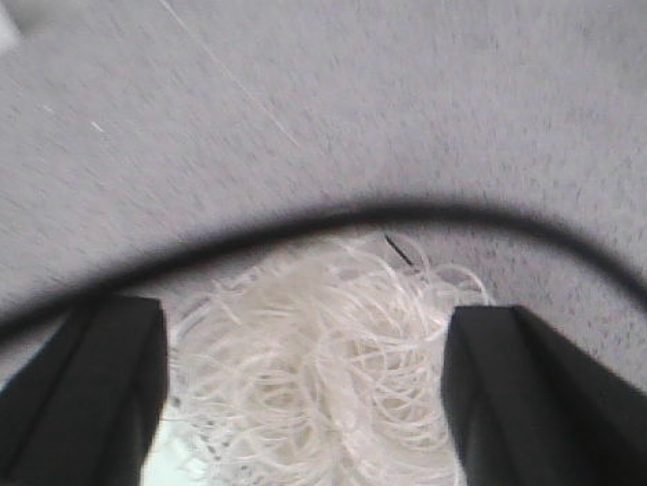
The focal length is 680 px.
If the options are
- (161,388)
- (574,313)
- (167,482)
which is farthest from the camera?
(574,313)

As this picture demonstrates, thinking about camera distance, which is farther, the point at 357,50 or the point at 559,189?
the point at 357,50

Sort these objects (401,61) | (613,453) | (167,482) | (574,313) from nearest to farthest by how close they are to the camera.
(613,453) < (167,482) < (574,313) < (401,61)

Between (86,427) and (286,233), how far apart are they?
0.356 meters

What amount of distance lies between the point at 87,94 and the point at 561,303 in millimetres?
353

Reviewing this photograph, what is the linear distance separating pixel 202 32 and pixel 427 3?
0.178m

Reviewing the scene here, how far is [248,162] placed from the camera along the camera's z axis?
1.509 feet

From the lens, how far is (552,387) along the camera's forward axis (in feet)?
0.303

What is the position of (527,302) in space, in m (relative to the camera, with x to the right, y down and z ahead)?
(0.122, 0.035, 0.414)

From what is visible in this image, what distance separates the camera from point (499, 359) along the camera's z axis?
9.9 cm

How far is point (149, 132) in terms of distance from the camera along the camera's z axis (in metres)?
0.473

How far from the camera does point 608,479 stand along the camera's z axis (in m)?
0.078

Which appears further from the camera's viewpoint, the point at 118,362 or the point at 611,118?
the point at 611,118

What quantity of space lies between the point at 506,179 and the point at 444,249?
6.9 centimetres

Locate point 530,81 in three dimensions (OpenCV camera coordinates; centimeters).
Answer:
(15.0, -11.7, 48.9)

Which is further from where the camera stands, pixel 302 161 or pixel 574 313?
pixel 302 161

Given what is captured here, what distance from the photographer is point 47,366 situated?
0.092 m

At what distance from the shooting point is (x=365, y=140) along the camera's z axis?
1.534 ft

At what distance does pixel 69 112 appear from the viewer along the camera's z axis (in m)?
0.480

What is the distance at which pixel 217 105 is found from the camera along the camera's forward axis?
482 millimetres

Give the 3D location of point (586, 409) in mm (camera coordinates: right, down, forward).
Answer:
(31, 20, 84)

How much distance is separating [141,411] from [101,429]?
16mm

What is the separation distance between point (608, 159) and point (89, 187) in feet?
1.149
